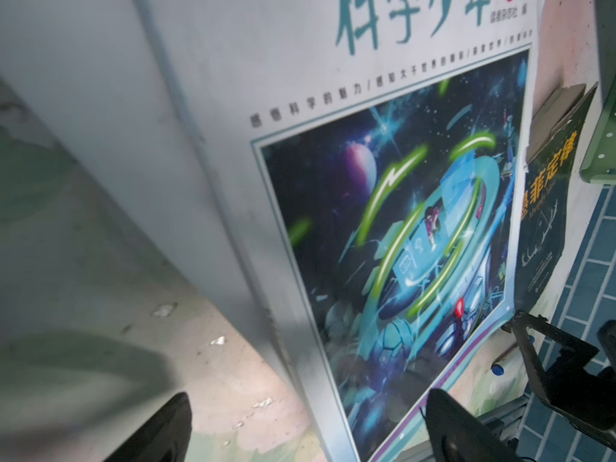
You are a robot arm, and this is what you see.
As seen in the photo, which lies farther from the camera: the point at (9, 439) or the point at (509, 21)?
The point at (509, 21)

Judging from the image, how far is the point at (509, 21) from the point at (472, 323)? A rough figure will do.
16 cm

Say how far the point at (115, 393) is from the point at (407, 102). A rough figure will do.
14 cm

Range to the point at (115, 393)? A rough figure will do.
8 cm

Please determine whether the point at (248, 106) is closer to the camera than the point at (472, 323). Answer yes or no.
Yes

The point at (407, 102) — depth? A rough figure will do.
10 cm

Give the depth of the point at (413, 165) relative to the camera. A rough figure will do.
11 cm

